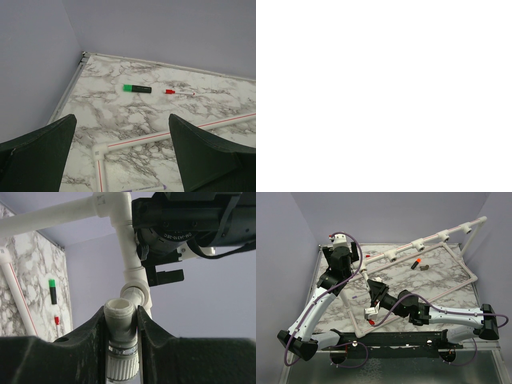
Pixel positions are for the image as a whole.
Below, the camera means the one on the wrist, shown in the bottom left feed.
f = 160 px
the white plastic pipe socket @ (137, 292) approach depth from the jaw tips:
1.5 inches
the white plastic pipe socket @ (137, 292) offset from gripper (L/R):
right 0.6 inches
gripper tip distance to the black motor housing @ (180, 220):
4.0 inches
